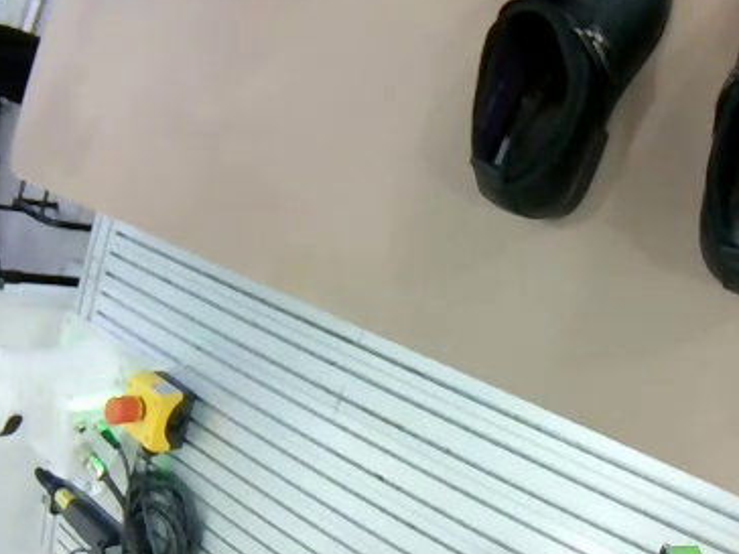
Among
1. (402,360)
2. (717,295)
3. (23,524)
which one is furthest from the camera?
(23,524)

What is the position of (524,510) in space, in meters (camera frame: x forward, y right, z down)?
(0.651, 0.143, 0.216)

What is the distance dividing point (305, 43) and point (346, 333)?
30.4 centimetres

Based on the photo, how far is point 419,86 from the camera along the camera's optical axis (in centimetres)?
59.4

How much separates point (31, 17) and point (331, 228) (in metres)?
2.815

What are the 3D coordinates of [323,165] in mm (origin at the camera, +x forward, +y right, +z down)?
(646, -41, -98)

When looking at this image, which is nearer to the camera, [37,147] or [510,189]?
[510,189]

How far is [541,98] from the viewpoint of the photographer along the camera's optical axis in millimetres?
482

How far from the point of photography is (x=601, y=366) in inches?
19.31

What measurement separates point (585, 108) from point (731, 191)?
10.4 centimetres

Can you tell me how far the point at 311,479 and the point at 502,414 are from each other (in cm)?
24.9

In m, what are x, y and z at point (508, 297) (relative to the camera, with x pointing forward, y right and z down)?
(0.537, 0.102, 0.014)

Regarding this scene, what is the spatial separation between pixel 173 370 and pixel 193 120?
0.353 m

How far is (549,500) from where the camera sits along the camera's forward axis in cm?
63.8

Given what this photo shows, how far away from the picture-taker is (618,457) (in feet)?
1.985

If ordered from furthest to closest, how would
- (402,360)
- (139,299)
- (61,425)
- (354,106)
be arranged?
(139,299)
(61,425)
(402,360)
(354,106)

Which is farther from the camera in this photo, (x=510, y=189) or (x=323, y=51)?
(x=323, y=51)

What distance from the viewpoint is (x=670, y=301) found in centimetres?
46.6

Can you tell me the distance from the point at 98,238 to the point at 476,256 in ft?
2.357

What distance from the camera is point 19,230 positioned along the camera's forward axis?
8.765 feet

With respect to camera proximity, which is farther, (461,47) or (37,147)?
(37,147)

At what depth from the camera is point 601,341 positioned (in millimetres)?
492

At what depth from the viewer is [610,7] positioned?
0.447m
